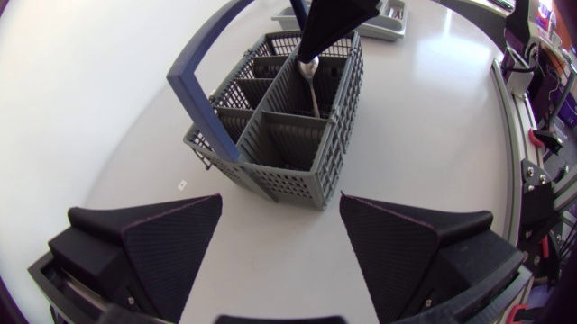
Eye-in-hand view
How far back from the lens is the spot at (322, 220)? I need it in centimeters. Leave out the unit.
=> 23.4
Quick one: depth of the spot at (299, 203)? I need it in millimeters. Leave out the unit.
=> 245
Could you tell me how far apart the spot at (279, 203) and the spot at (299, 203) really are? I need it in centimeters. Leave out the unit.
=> 3.2
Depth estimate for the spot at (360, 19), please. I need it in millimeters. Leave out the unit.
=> 122
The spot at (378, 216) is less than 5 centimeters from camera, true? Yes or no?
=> no
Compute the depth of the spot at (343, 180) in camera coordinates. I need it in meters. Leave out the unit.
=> 0.254
